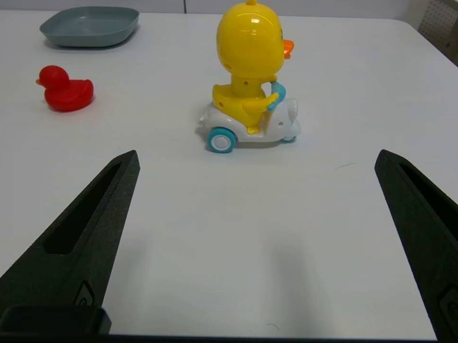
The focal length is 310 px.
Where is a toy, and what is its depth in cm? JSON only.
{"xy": [68, 93], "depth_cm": 32.2}
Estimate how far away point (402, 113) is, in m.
0.33
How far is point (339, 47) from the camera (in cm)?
46.4
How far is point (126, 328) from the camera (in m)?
0.17
